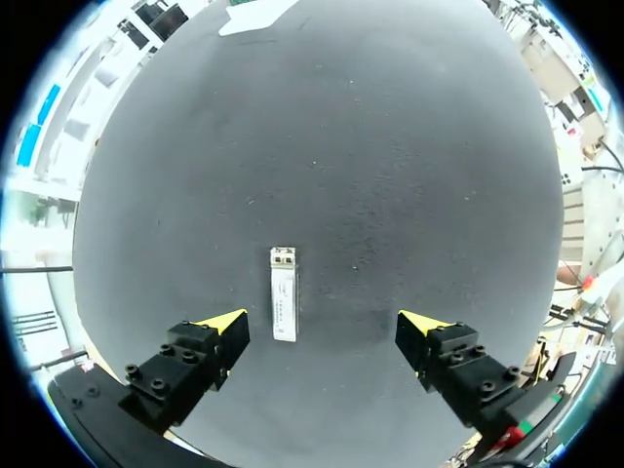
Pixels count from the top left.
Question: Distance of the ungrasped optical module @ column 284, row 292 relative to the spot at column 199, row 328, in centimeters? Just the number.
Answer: 5.1

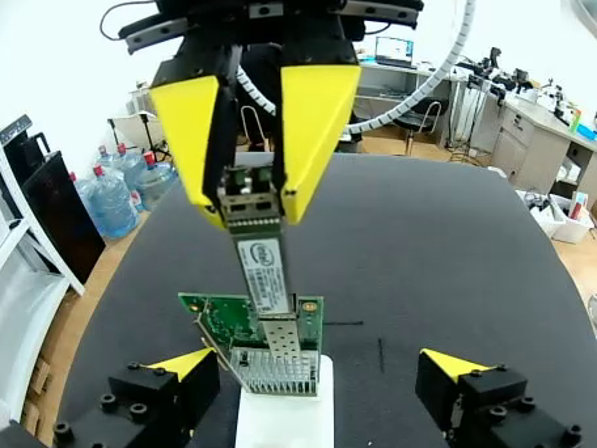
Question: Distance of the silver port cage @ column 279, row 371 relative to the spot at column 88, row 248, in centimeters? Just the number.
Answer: 173.1

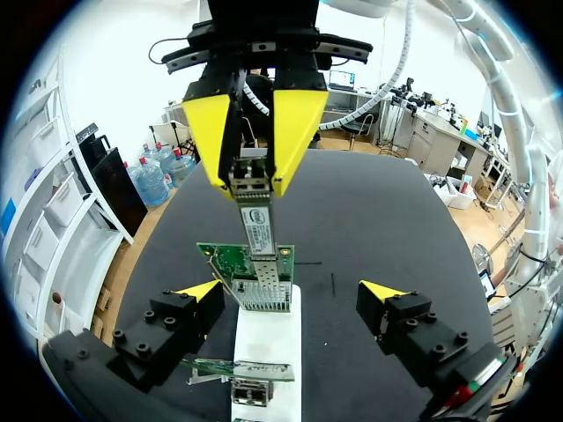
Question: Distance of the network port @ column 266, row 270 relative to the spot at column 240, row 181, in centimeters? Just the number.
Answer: 7.8

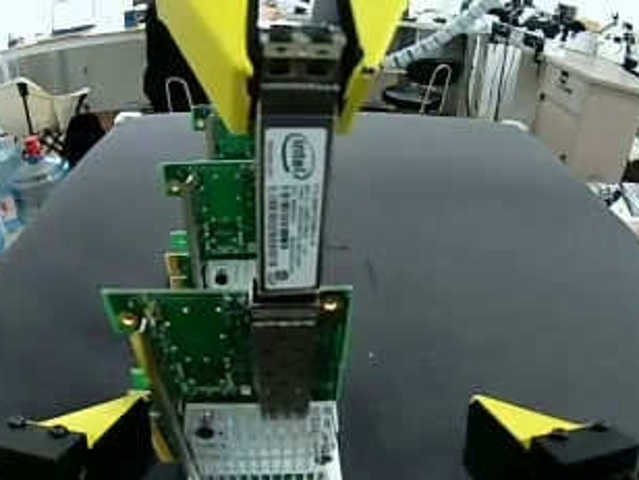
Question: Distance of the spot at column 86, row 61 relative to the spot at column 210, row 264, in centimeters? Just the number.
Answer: 327.7

